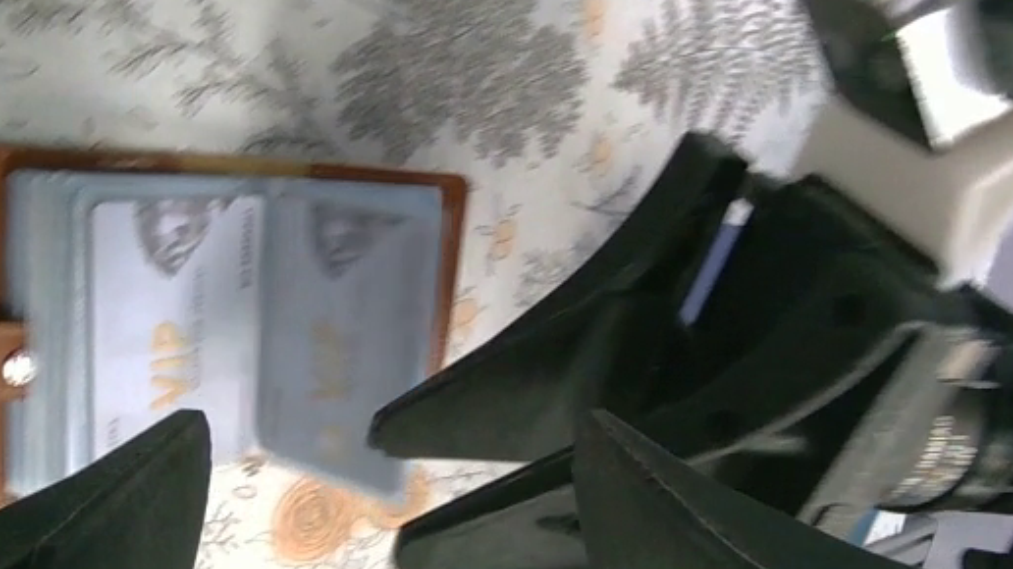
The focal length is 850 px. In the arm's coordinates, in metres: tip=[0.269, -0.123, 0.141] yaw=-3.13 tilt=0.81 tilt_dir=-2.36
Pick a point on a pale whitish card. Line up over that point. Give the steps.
Pale whitish card: pixel (173, 246)
Going straight down, the gripper lands at: (150, 265)
Gap right in the picture ≈ 0.007 m
Gap up in the picture ≈ 0.004 m
Picture right, in the arm's axes = (cos(yaw), sin(yaw)) = (cos(-3.13), sin(-3.13)) = (-1.000, -0.012)
Picture up, in the arm's axes = (-sin(yaw), cos(yaw)) = (0.012, -1.000)
Move = gap right * picture right + gap up * picture up = 0.007 * (-1.000, -0.012) + 0.004 * (0.012, -1.000) = (-0.007, -0.004) m
Goal = tip + move = (0.269, -0.123) + (-0.007, -0.004) = (0.262, -0.127) m
Distance to move = sqrt((-0.007)^2 + (-0.004)^2) = 0.008 m
Lined up to begin with (within 0.02 m)? 0.008 < 0.02, so yes
